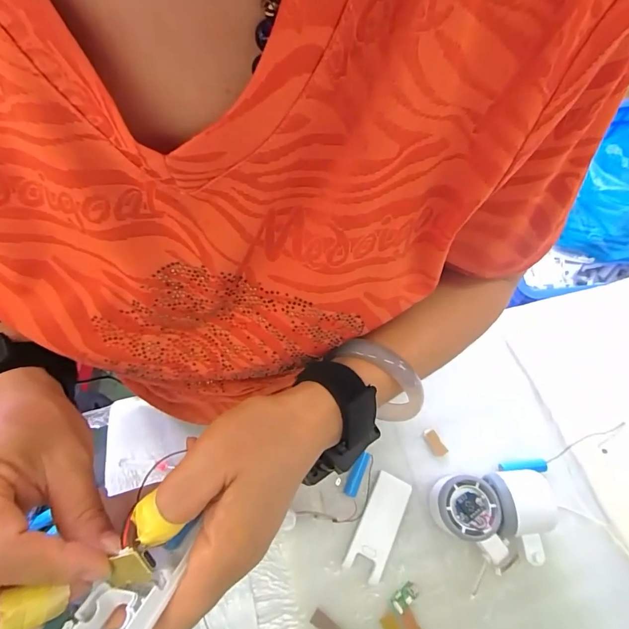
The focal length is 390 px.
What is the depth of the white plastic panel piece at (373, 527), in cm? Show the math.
Opposite edges: (409, 484), (369, 584)
Actual size ≈ 11.5 cm
Size in pixels = √((409 - 369)² + (584 - 484)²) = 108 px
Distance = focal length × actual size / size in pixels = 390 × 11.5 / 108 = 41.5 cm
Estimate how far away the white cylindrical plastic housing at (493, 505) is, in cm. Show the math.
Opposite edges: (431, 511), (555, 501)
Actual size ≈ 12.8 cm
Size in pixels = √((555 - 431)² + (511 - 501)²) = 124 px
Distance = focal length × actual size / size in pixels = 390 × 12.8 / 124 = 40.3 cm
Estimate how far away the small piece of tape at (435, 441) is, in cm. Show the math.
Opposite edges: (425, 430), (443, 456)
Actual size ≈ 3.7 cm
Size in pixels = √((443 - 425)² + (456 - 430)²) = 32 px
Distance = focal length × actual size / size in pixels = 390 × 3.7 / 32 = 45.1 cm
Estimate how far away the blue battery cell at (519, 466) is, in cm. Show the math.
Opposite edges: (498, 465), (547, 465)
Actual size ≈ 5.6 cm
Size in pixels = 547 - 498 = 49 px
Distance = focal length × actual size / size in pixels = 390 × 5.6 / 49 = 44.6 cm
